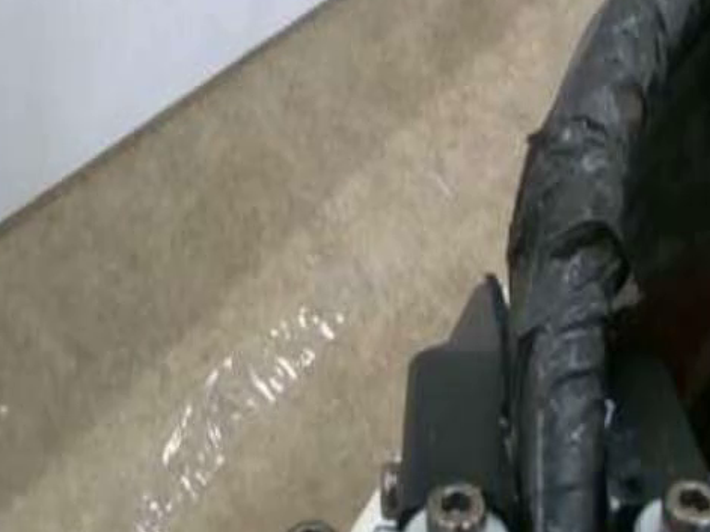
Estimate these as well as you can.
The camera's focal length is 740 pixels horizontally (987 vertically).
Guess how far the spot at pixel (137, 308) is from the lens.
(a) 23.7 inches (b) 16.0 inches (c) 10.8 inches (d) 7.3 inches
(a) 23.7 inches
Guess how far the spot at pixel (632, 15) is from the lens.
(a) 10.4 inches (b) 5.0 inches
(b) 5.0 inches
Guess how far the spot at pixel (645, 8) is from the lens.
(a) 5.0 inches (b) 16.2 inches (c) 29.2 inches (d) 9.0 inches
(a) 5.0 inches
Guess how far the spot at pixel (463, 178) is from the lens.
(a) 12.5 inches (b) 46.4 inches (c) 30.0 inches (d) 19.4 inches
(c) 30.0 inches
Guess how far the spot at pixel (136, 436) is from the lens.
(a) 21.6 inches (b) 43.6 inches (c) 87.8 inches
(a) 21.6 inches
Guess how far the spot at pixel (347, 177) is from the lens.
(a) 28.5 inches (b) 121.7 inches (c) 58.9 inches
(a) 28.5 inches
